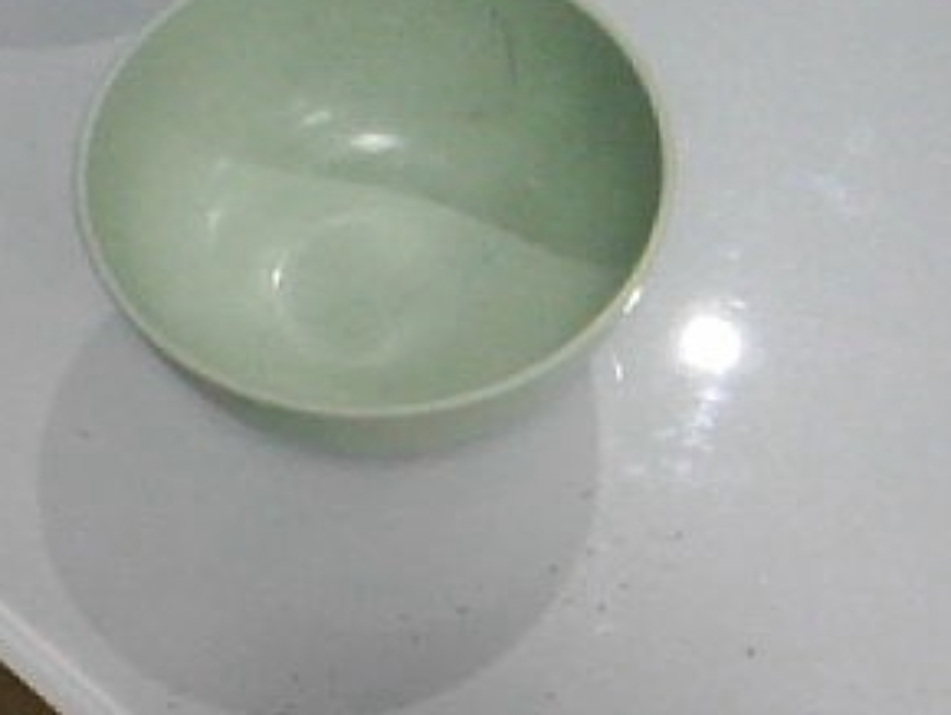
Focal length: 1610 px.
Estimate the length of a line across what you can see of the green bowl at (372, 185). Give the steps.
True size ≈ 12.5 cm
Opposite edges: (147, 31), (597, 331)
Apparent size = √((597 − 147)² + (331 − 31)²) = 541 px
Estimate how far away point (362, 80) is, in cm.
40.7
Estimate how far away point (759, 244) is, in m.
0.417
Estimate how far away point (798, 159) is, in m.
0.429
